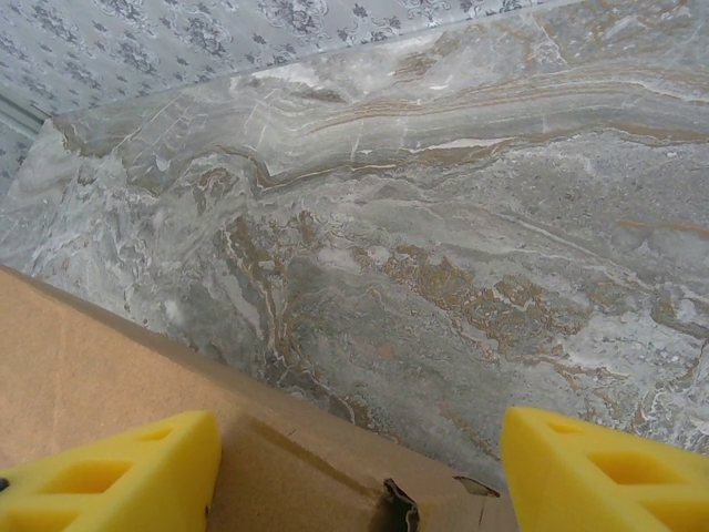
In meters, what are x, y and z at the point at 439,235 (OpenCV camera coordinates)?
(0.053, -0.020, 0.275)

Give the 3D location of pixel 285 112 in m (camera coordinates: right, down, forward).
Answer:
(-0.064, -0.140, 0.392)

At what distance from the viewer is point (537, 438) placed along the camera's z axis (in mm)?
77

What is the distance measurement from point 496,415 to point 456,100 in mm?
214

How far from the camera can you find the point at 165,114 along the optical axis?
490 millimetres

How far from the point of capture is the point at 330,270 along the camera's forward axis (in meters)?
0.303

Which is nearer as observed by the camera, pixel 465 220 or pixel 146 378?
pixel 146 378

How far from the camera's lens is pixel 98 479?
0.239 feet

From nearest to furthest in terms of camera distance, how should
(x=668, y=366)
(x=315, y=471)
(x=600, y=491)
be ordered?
(x=600, y=491) < (x=315, y=471) < (x=668, y=366)

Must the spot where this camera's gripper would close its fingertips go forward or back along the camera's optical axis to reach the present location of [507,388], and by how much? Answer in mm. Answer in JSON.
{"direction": "forward", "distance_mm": 130}

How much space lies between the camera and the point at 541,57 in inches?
11.37

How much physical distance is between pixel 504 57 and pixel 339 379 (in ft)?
0.816

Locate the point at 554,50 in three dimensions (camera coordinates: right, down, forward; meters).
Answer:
(0.132, -0.144, 0.286)

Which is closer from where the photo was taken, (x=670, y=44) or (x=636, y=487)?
(x=636, y=487)

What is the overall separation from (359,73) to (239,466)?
1.127 ft

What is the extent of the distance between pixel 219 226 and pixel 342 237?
5.04 inches

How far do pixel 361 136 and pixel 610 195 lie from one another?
18.0 centimetres

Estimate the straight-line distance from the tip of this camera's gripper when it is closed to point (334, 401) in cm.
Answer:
17.9

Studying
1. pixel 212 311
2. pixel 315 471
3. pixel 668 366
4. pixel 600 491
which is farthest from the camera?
pixel 212 311

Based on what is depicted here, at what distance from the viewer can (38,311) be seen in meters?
0.149

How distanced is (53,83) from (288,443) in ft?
2.312

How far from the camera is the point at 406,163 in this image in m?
0.308

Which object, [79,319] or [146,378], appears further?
[79,319]

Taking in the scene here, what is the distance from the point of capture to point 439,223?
10.93 inches

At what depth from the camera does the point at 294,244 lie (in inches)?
12.92

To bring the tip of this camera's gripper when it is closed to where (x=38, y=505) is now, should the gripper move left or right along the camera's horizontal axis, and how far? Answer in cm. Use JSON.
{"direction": "left", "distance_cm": 4.5}

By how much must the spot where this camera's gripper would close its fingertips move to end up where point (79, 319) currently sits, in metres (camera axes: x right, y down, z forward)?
(-0.089, -0.018, 0.043)
